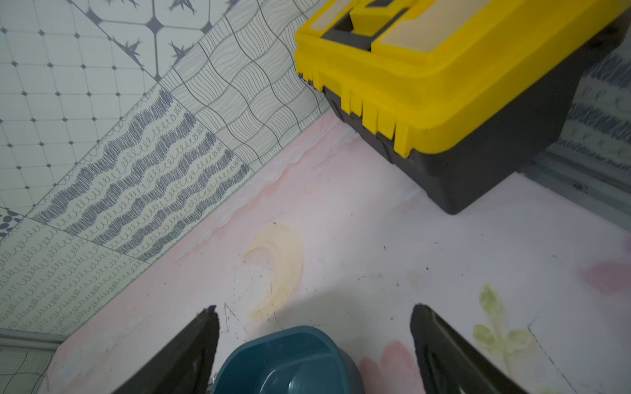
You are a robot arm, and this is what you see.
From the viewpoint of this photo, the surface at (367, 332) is 0.248 metres away.
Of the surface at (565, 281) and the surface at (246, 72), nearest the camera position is the surface at (565, 281).
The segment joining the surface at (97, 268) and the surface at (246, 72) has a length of 0.635 metres.
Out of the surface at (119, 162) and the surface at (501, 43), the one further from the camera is the surface at (119, 162).
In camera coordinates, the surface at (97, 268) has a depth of 0.601 metres.
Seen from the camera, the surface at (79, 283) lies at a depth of 0.606 metres.
